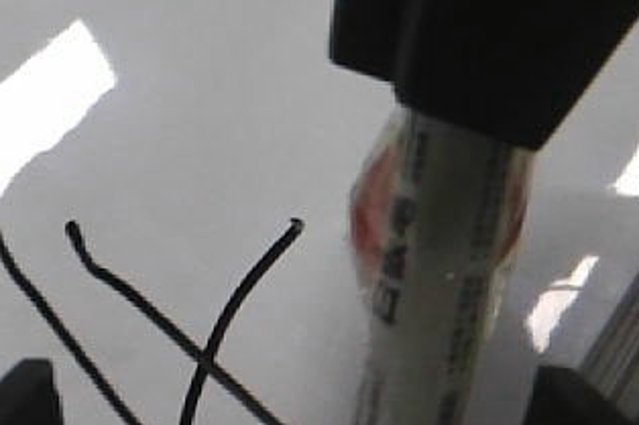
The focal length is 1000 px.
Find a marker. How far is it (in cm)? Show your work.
Position in the image: (460, 179)
Edges: (365, 367), (469, 386)
Apparent size = √((469 - 365)² + (386 - 367)²) = 106 px
True size ≈ 1.5 cm
Distance from the camera = focal length × true size / apparent size = 1000 × 1.5 / 106 = 14.2 cm
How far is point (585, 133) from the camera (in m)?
0.30
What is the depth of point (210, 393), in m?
0.23
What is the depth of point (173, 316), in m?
0.24
